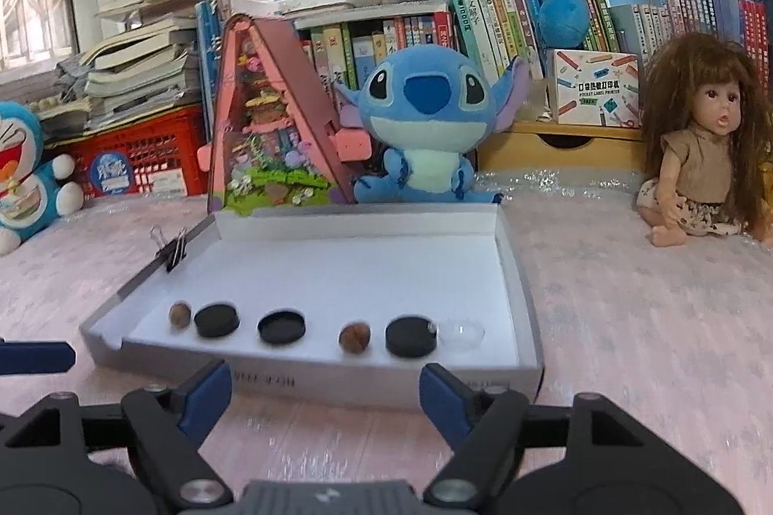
- What's the distance from my viewpoint to the binder clip in centimeters?
- 38.5 cm
- Does the width of the black round lid exceed 1.6 cm?
- yes
- Is it the shallow white cardboard box or the brown nut that's closer to the camera?
- the shallow white cardboard box
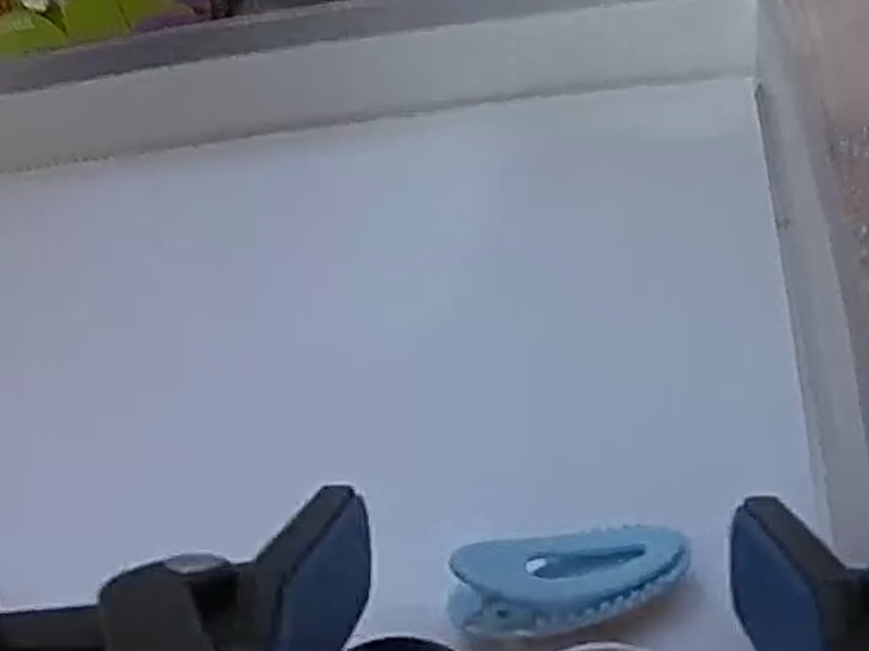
- What's the distance from my viewpoint to the light blue hair clip in centimeters?
- 17.5 cm
